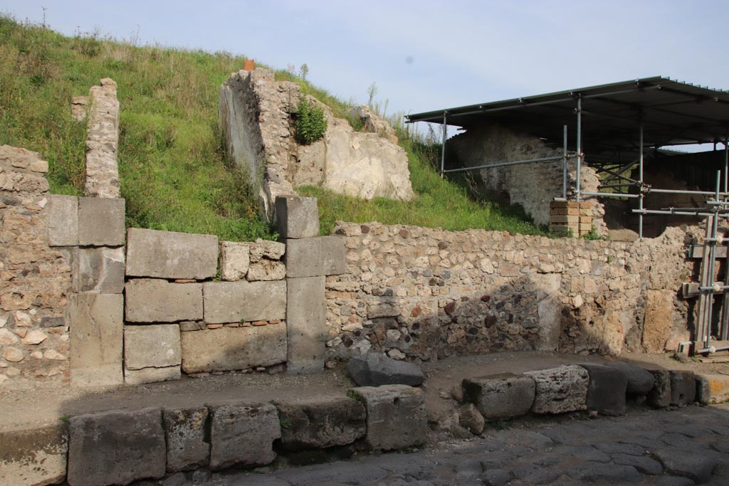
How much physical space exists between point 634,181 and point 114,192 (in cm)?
963

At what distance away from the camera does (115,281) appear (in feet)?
20.4

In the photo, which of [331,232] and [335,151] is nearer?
[331,232]

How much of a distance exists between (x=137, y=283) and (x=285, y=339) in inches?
69.9

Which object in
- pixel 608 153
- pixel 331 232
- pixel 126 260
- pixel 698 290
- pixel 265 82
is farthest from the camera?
pixel 608 153

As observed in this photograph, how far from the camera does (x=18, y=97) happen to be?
9.34 metres

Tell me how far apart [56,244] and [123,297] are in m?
0.82

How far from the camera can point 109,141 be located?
7.86 m

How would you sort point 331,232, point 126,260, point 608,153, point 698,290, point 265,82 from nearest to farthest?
1. point 126,260
2. point 331,232
3. point 265,82
4. point 698,290
5. point 608,153

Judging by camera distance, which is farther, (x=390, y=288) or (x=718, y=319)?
(x=718, y=319)

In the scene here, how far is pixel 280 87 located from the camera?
31.2 feet

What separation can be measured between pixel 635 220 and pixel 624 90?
5956 mm

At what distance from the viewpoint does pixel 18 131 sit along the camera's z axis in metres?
8.19

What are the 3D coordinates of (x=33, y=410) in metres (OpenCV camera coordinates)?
(-2.90, 1.46, 5.41)

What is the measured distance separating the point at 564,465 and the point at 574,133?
9808 mm

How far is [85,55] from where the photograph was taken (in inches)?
503

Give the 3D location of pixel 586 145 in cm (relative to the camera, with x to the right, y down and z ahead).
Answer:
(550, -242, 1534)

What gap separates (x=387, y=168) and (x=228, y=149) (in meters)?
2.82

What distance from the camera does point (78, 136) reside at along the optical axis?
8414mm

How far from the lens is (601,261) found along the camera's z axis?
10.3 meters

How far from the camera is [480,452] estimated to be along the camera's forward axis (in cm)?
618

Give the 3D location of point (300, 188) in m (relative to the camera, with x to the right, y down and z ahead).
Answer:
(-0.97, -0.82, 9.30)
